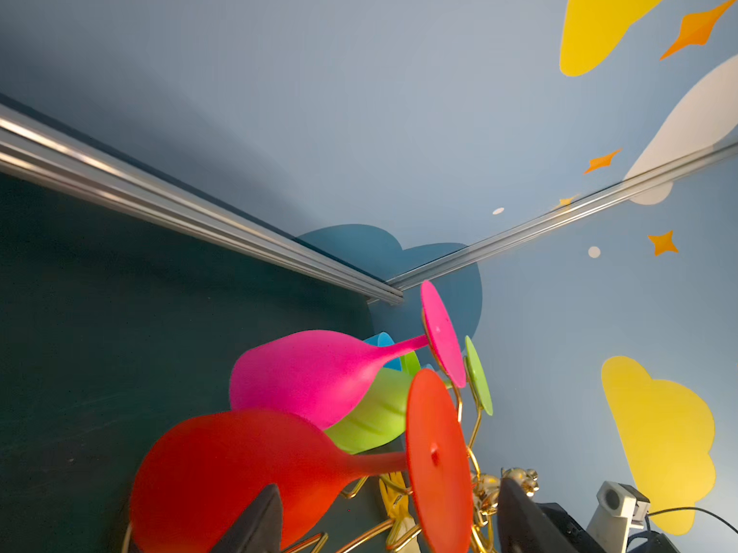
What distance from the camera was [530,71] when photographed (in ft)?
1.19

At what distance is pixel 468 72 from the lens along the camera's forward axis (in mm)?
347

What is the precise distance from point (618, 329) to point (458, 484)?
0.77 m

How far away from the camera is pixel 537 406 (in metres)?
0.74

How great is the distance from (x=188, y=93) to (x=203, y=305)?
0.743ft

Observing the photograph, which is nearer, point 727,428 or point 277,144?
point 277,144

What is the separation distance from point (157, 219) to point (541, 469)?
0.87 metres

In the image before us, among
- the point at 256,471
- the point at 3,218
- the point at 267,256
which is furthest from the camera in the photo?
the point at 267,256

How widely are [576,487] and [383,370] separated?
2.235 ft

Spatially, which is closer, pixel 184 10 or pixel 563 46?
pixel 184 10

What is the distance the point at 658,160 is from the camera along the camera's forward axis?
0.65m

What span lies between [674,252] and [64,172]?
3.255ft

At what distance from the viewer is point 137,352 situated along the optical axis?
0.34m

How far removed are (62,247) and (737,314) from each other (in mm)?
1079

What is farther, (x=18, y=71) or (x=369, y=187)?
(x=369, y=187)

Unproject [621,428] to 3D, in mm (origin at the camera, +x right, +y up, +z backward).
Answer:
(566, -317, -664)

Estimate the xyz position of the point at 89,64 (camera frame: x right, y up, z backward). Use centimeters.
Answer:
(-20.0, 14.2, -26.6)

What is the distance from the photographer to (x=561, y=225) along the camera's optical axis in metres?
0.78

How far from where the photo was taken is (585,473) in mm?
677

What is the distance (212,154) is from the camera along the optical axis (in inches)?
14.46

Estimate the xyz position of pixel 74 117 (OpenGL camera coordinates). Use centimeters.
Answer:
(-24.0, 12.0, -29.7)

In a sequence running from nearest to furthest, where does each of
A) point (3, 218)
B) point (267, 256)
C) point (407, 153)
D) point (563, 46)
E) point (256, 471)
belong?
point (256, 471), point (3, 218), point (563, 46), point (407, 153), point (267, 256)

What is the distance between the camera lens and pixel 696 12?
342 mm
